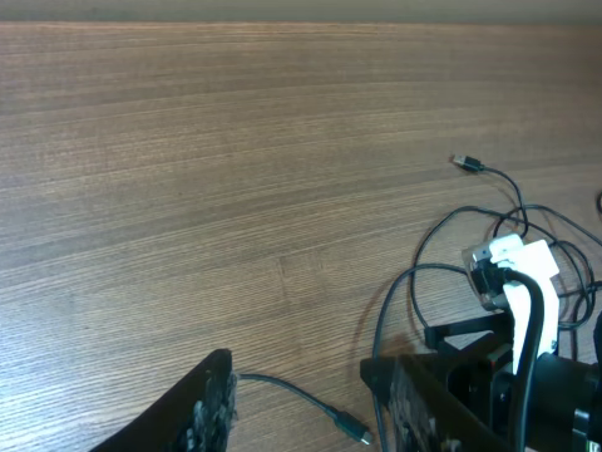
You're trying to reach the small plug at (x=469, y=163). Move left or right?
Right.
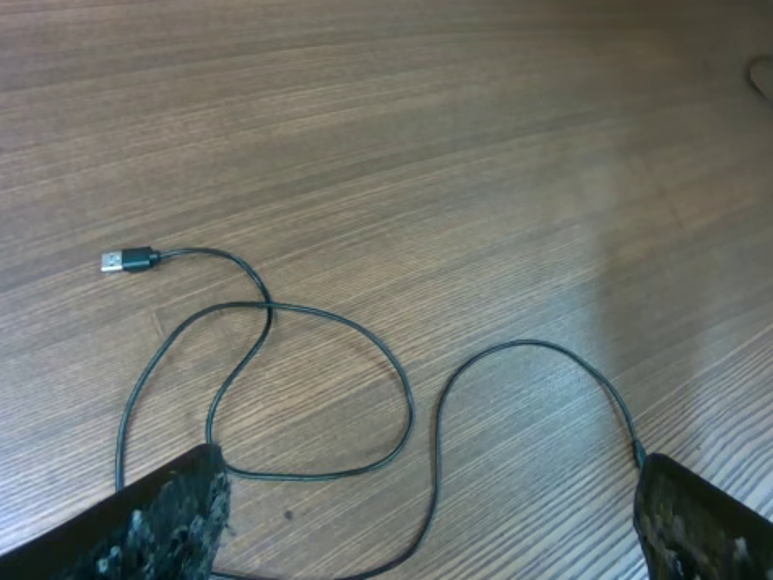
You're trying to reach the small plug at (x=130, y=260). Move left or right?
Left.
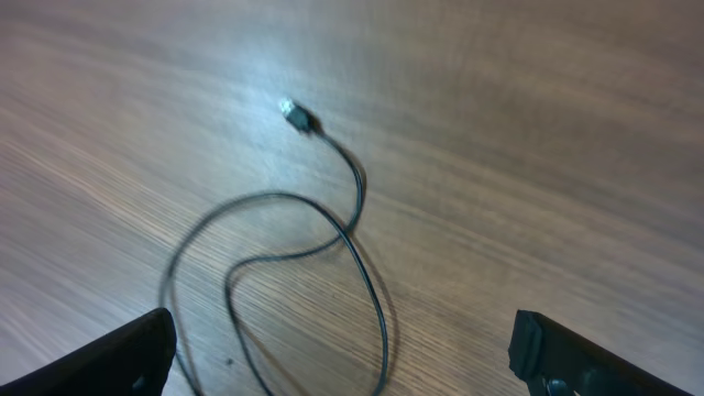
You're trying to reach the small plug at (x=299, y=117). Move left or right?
Left.
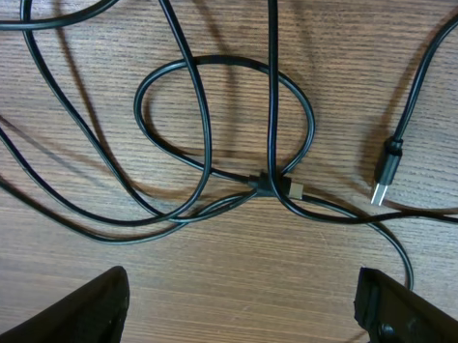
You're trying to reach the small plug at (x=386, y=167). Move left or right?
Right.
